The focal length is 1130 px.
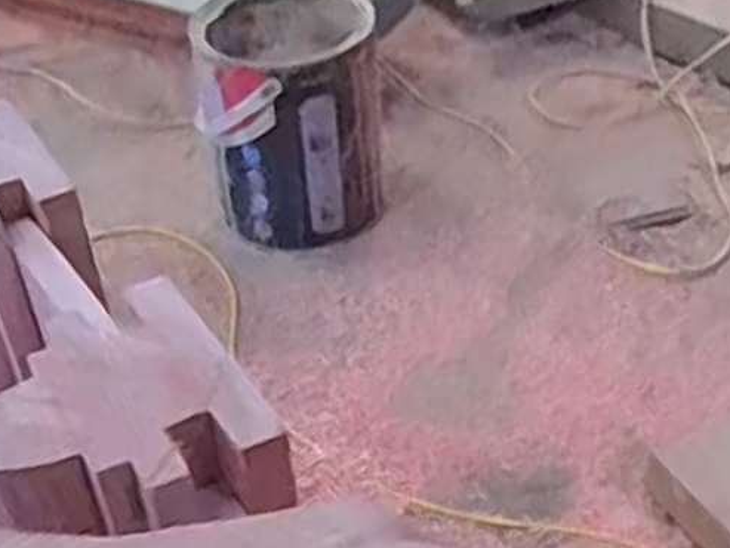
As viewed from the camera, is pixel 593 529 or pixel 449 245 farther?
pixel 449 245

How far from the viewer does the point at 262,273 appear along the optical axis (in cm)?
112.2

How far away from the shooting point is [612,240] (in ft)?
3.664

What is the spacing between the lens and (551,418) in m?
0.937

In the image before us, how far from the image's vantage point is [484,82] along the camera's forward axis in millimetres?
1403

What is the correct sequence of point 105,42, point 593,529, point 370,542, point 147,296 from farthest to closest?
point 105,42 > point 593,529 > point 147,296 > point 370,542

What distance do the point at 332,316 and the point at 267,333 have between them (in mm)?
63

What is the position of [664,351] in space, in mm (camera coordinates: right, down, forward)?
(266, 69, 1000)

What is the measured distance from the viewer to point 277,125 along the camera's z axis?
107.5 centimetres

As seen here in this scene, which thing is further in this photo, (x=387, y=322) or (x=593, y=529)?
(x=387, y=322)

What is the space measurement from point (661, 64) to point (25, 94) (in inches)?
30.72

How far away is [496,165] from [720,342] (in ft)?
1.164

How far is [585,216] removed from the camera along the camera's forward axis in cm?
114.9

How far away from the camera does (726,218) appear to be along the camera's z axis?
45.23 inches

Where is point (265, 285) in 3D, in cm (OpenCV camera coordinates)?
(-9.5, 1.2, 110.4)

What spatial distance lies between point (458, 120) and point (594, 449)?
1.747 ft

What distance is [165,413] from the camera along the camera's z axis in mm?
282

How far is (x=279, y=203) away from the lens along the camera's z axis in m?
1.125

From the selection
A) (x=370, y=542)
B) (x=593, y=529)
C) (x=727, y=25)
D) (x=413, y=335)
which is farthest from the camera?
(x=727, y=25)

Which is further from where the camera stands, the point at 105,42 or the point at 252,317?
the point at 105,42

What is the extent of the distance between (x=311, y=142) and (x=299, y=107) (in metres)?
0.038

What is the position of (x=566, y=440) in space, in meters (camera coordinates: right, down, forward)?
(0.165, 0.137, 0.916)

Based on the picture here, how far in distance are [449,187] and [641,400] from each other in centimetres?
37.3
